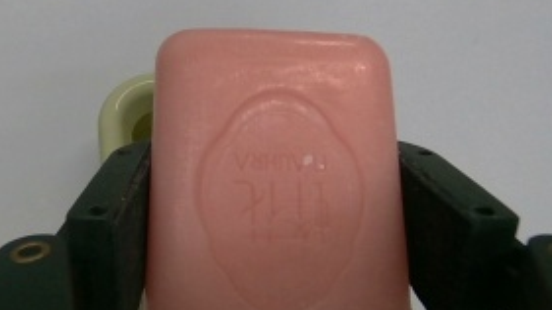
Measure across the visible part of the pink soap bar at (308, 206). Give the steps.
Real size: about 4.8 cm
Edges: (150, 206), (399, 206)
Size in pixels = 399 - 150 = 249 px
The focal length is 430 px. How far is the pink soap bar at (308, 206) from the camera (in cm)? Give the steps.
Distance = focal length * real size / size in pixels = 430 * 4.8 / 249 = 8.3 cm
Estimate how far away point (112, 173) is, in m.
0.083
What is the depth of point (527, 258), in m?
0.066
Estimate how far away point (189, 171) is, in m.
0.081
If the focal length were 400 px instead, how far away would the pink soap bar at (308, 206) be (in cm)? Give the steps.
Distance = focal length * real size / size in pixels = 400 * 4.8 / 249 = 7.7 cm
